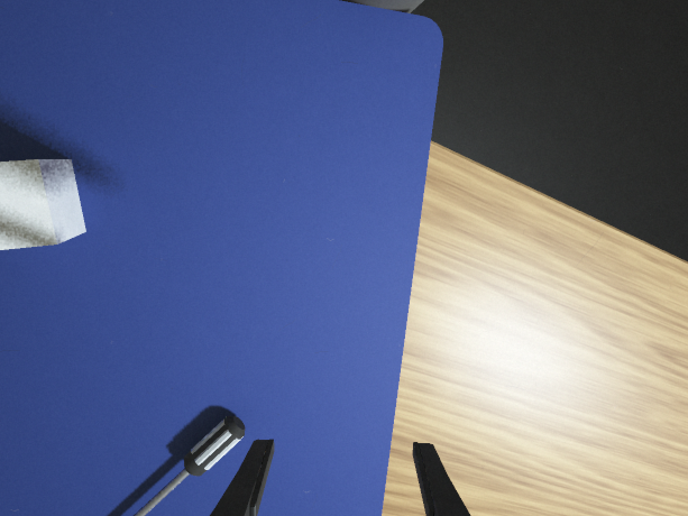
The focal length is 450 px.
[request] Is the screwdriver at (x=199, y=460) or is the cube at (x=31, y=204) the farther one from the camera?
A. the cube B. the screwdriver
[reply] B.
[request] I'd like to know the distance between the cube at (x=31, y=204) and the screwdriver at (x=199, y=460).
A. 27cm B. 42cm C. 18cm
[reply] C.
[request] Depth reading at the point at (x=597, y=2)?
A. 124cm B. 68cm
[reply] A.
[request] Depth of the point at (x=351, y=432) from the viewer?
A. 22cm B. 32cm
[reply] B.
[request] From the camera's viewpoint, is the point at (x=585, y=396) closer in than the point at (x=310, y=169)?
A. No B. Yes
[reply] A.
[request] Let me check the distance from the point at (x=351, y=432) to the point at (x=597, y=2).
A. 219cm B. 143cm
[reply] B.
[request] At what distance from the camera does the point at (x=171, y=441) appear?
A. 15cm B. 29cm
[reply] B.
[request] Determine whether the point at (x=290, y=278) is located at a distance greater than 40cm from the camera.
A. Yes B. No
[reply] B.
